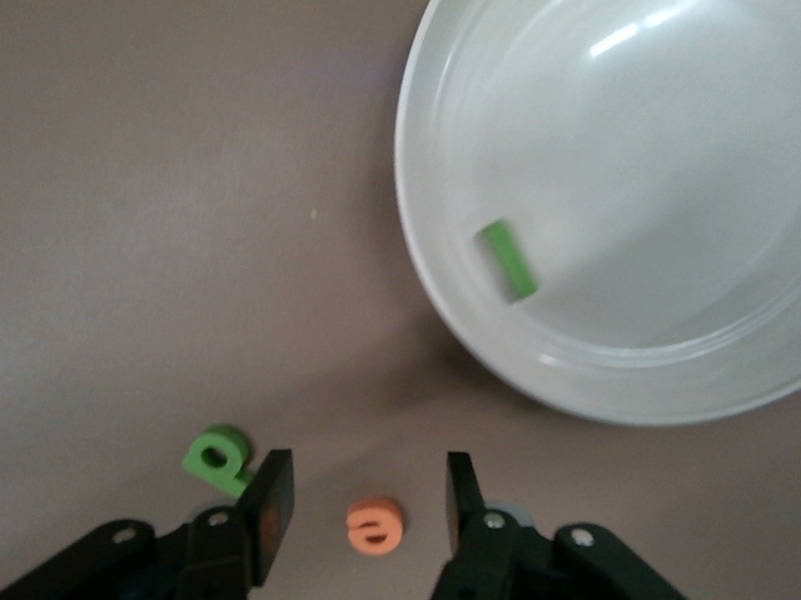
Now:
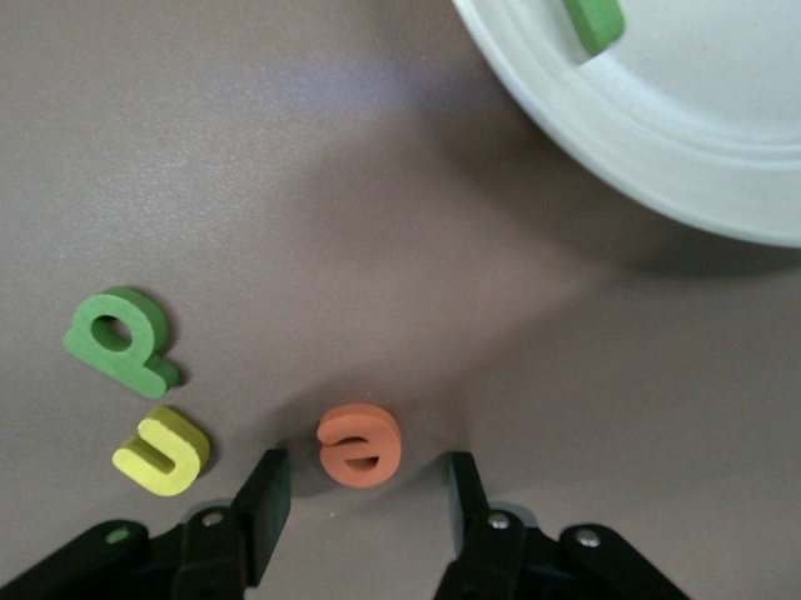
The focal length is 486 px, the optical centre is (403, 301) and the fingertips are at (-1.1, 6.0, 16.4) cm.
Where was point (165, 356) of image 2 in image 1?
[246, 468]
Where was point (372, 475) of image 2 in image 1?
[382, 547]
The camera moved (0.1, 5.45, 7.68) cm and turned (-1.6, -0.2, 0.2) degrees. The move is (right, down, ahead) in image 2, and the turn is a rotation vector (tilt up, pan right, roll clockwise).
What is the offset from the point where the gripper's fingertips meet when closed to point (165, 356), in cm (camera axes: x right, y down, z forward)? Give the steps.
In image 1: (246, 468)
Lens distortion: small
Without the rotation = (246, 468) rotated by (1.6, 0.2, -0.2) degrees = (250, 453)
Parallax in y = 453 - 356 = 97 px
Pixels from centre = 453 - 301 = 152 px
Depth = (focal length * move down - pixels from centre * move ahead) / parallax = (486 * 5.45 - 152 * 7.68) / 97 = (2648.7 - 1167.36) / 97 = 1481.34 / 97 = 15.3 cm
Right of the camera = (x - centre x) * depth / focal length = (165 - 403) * 15.3 / 486 = -7.5 cm
Down from the camera = (y - centre y) * depth / focal length = (356 - 301) * 15.3 / 486 = 1.7 cm
From the fingertips = (right, down, depth) - fingertips = (-7.5, 1.7, 15.3) - (-1.1, 6.0, 16.4) = (-6.4, -4.3, -1.1) cm
Between the fingers? no
